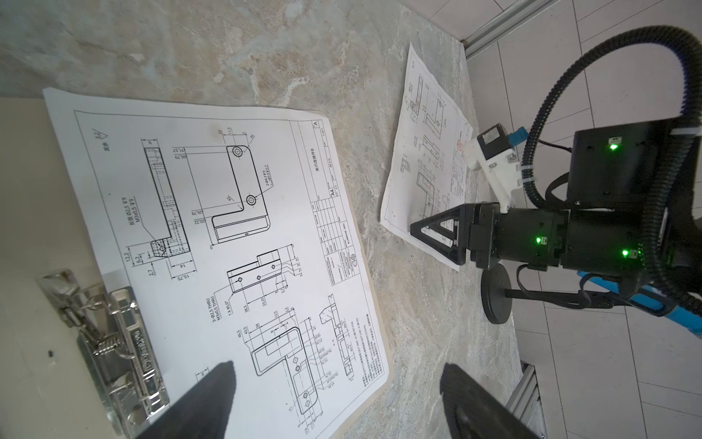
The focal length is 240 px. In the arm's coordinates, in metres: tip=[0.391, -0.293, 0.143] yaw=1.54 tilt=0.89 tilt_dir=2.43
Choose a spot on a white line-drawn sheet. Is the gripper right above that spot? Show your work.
White line-drawn sheet: pixel (210, 191)
Going straight down, the gripper lands at: (236, 328)
Error right in the picture ~ -0.028 m
Error up in the picture ~ 0.100 m
Picture right, in the arm's axes = (cos(yaw), sin(yaw)) = (cos(1.54), sin(1.54)) = (0.031, 1.000)
Picture up, in the arm's axes = (-sin(yaw), cos(yaw)) = (-1.000, 0.031)
Move = error right * picture right + error up * picture up = -0.028 * (0.031, 1.000) + 0.100 * (-1.000, 0.031) = (-0.101, -0.025) m
New position = tip + move = (0.391, -0.293) + (-0.101, -0.025) = (0.290, -0.318) m
Distance to move = sqrt((-0.101)**2 + (-0.025)**2) = 0.104 m
Lined up (within 0.02 m)? 0.104 >= 0.02, so no
